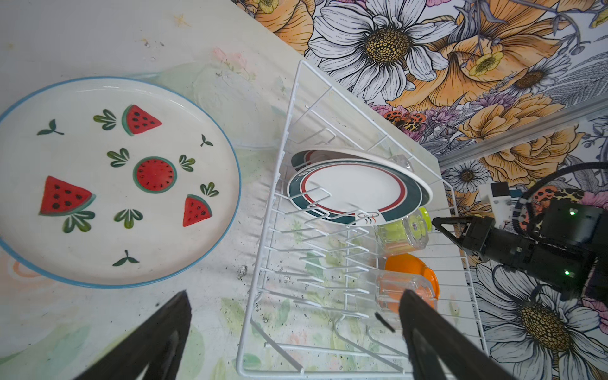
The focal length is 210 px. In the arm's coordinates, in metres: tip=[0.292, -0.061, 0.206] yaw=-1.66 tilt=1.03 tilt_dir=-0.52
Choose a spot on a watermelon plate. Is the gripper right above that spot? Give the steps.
Watermelon plate: at (115, 180)
Spot straight below the gripper: (195, 295)
Gap right in the image ~ -0.096 m
Gap up in the image ~ 0.099 m
Image right, in the arm's axes = (cos(yaw), sin(yaw)) = (cos(-1.66), sin(-1.66)) = (-0.089, -0.996)
Image up, in the arm's axes = (-sin(yaw), cos(yaw)) = (0.996, -0.089)
Move = gap right * image right + gap up * image up = -0.096 * (-0.089, -0.996) + 0.099 * (0.996, -0.089) = (0.107, 0.087) m
New position = tip + move = (0.292, -0.061) + (0.107, 0.087) = (0.399, 0.026) m
Length of the move = sqrt(0.107**2 + 0.087**2) = 0.138 m
Lined up (within 0.02 m)? 0.138 >= 0.02, so no
